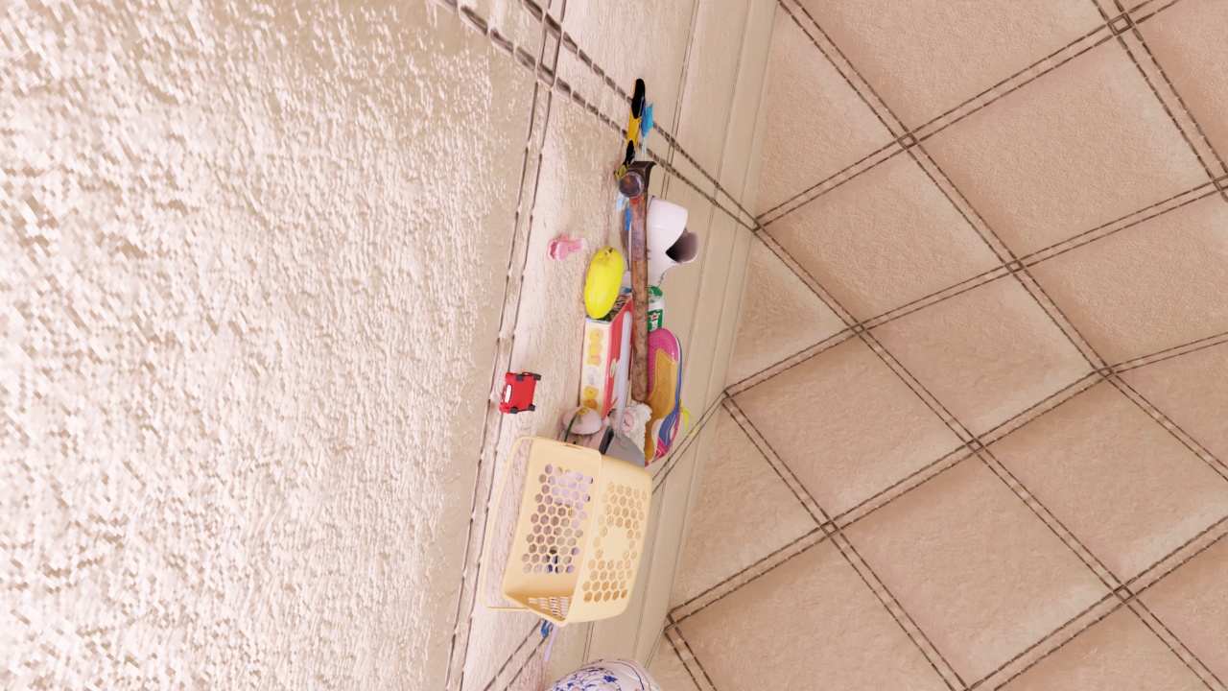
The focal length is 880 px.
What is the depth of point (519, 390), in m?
0.857
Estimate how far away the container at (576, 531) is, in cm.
94.7
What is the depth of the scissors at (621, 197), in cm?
122.5
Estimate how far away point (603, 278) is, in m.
1.088
